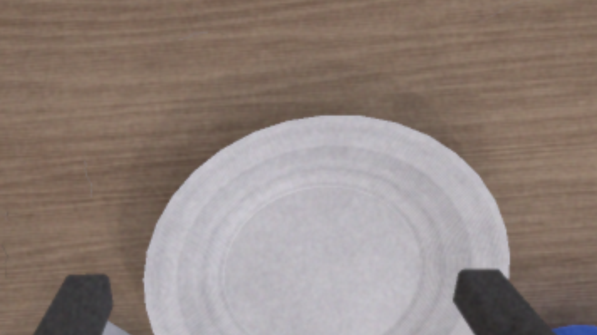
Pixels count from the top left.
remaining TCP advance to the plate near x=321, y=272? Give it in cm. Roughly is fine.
13
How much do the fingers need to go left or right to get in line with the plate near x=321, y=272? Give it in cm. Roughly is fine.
3 right
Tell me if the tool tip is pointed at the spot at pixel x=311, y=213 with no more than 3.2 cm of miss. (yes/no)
No.
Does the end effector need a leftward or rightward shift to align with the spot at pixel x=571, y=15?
right
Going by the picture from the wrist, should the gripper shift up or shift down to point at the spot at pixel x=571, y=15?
up
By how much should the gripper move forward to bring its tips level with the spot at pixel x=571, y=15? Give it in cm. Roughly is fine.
13
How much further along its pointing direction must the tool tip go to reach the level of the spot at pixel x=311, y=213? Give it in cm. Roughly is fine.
13
